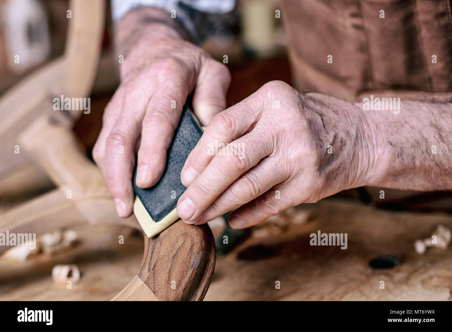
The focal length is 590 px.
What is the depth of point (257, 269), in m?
0.460
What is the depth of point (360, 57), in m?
0.533
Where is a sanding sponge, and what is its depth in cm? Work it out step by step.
Pixel: (170, 182)
Edge pixels: (145, 233), (193, 115)
Apparent span = sqrt((193 - 145)**2 + (233 - 115)**2) = 127 px
Actual span ~ 8.5 cm
Depth = focal length * actual span / apparent span = 590 * 8.5 / 127 = 39.5 cm
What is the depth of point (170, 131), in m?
0.403
